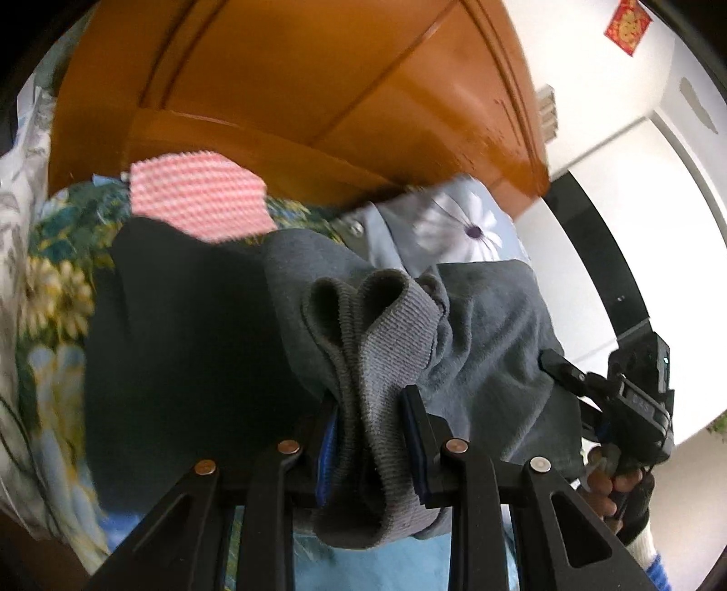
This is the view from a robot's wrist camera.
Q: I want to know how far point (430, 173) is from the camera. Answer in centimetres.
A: That's 61.4 cm.
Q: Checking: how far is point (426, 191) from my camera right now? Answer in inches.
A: About 21.0 in.
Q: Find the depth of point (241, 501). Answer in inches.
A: About 2.4 in from the camera.
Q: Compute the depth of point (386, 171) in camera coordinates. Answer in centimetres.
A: 55.3 cm.
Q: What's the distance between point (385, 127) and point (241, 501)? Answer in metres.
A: My estimate is 0.545 m.
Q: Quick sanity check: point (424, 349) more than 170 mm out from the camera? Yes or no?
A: No
